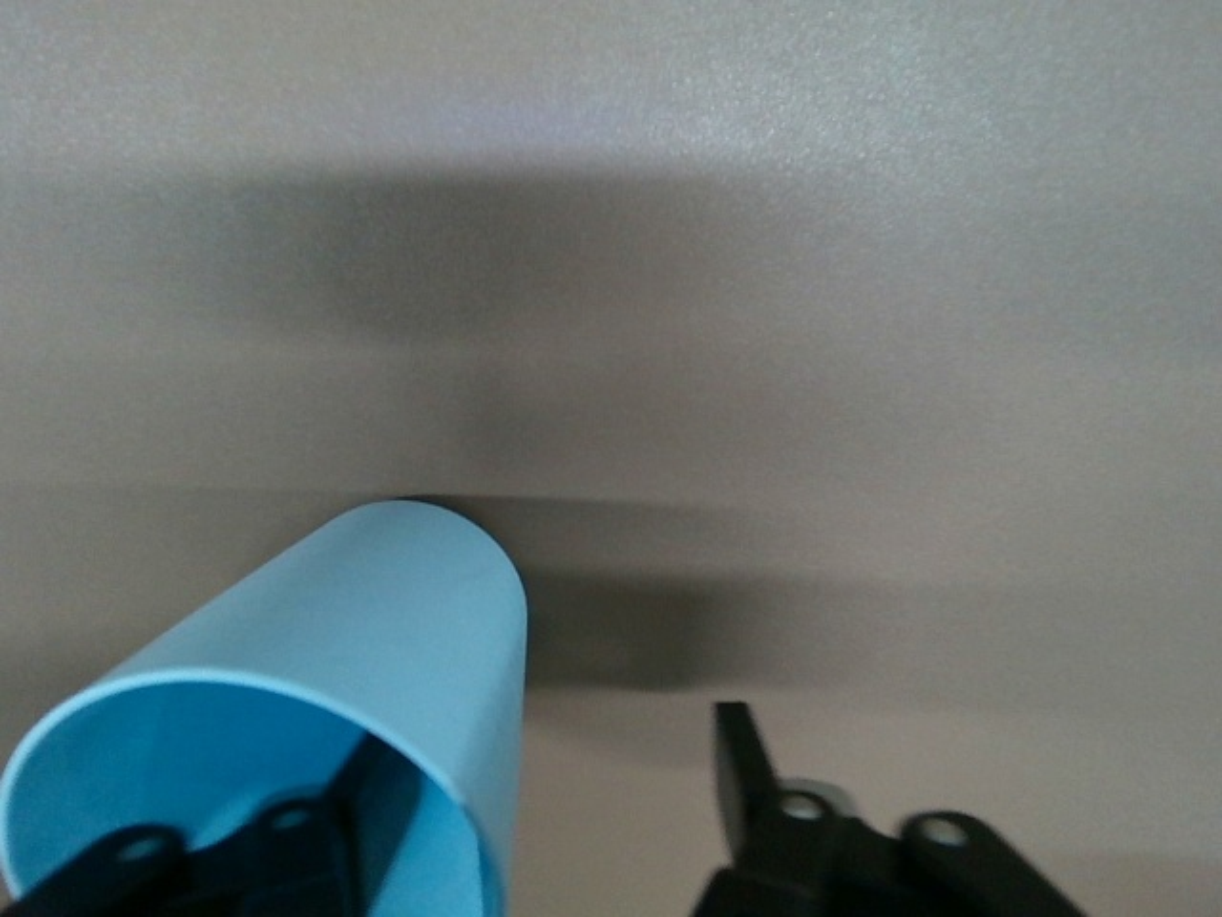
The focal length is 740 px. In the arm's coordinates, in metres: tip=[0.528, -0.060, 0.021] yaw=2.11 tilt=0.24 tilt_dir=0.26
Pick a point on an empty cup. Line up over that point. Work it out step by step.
Empty cup: pixel (327, 688)
Going straight down, the gripper lands at: (582, 642)
Error right in the picture ≈ -0.029 m
Error up in the picture ≈ 0.043 m, after correcting for the viewing angle (in raw pixels, the point is below the landing spot)
Picture right, in the arm's axes = (cos(yaw), sin(yaw)) = (cos(2.11), sin(2.11)) = (-0.513, 0.858)
Picture up, in the arm's axes = (-sin(yaw), cos(yaw)) = (-0.858, -0.513)
Move = error right · picture right + error up · picture up = -0.029 · (-0.513, 0.858) + 0.043 · (-0.858, -0.513) = (-0.022, -0.047) m
New position = tip + move = (0.528, -0.060) + (-0.022, -0.047) = (0.506, -0.107) m
Length of the move = √((-0.022)² + (-0.047)²) = 0.052 m
Lined up before the move (within 0.02 m)? 0.052 ≥ 0.02, so no
